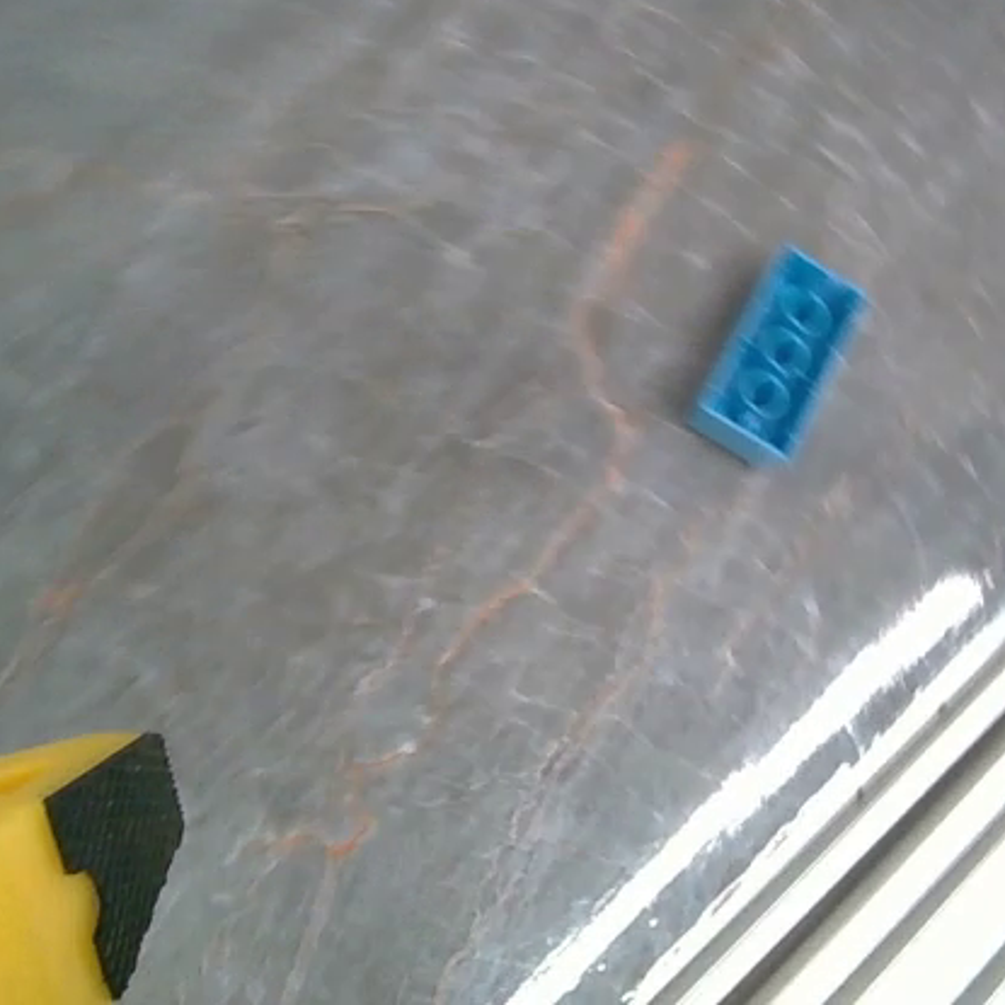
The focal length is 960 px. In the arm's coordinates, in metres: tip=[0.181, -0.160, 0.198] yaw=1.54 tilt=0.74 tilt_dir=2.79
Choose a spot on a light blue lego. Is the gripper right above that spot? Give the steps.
Light blue lego: pixel (788, 340)
Spot straight below the gripper: (464, 708)
Error right in the picture ≈ 0.095 m
Error up in the picture ≈ 0.110 m
Picture right, in the arm's axes = (cos(yaw), sin(yaw)) = (cos(1.54), sin(1.54)) = (0.031, 1.000)
Picture up, in the arm's axes = (-sin(yaw), cos(yaw)) = (-1.000, 0.031)
Move = error right × picture right + error up × picture up = 0.095 × (0.031, 1.000) + 0.110 × (-1.000, 0.031) = (-0.107, 0.098) m
New position = tip + move = (0.181, -0.160) + (-0.107, 0.098) = (0.074, -0.062) m
Distance to move = √((-0.107)² + 0.098²) = 0.145 m
Lined up (within 0.02 m)? 0.145 ≥ 0.02, so no
